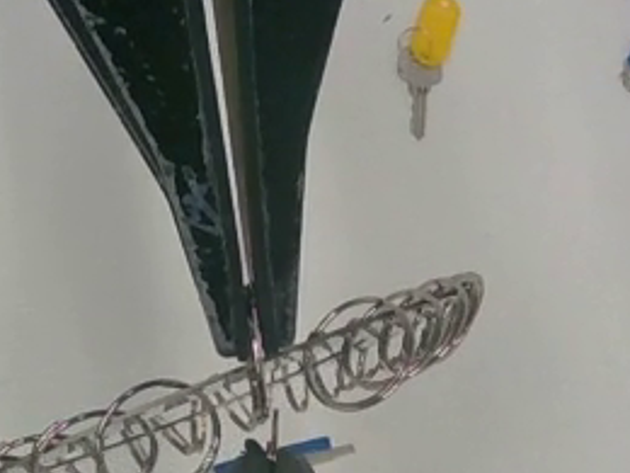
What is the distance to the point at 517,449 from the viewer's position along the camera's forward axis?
1.585ft

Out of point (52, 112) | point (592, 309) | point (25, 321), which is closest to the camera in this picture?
point (25, 321)

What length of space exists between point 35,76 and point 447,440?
279mm

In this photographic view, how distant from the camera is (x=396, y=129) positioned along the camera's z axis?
1.732 ft

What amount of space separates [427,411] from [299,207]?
35.3 centimetres

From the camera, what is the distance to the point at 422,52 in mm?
537

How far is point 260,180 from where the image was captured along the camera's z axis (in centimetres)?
13.8

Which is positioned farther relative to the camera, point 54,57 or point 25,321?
point 54,57

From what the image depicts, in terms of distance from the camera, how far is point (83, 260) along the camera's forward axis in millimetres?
463

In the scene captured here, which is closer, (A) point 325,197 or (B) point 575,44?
(A) point 325,197

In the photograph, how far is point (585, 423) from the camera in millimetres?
497

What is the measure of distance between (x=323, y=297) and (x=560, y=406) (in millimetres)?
139

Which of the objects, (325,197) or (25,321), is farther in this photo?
(325,197)

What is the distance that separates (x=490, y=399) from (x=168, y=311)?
0.172m

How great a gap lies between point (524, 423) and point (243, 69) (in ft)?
1.301

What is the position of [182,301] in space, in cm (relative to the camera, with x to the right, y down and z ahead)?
(-6.6, 3.3, 46.7)

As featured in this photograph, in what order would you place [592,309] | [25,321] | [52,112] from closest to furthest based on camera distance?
1. [25,321]
2. [52,112]
3. [592,309]

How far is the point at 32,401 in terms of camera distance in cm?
43.4

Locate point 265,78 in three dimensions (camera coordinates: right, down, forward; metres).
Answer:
(-0.007, -0.021, 0.130)

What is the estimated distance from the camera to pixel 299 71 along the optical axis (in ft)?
0.428

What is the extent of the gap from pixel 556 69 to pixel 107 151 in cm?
26.2

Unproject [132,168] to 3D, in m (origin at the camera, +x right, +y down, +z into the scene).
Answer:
(-0.093, -0.033, 0.484)

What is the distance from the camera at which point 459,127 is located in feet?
1.765
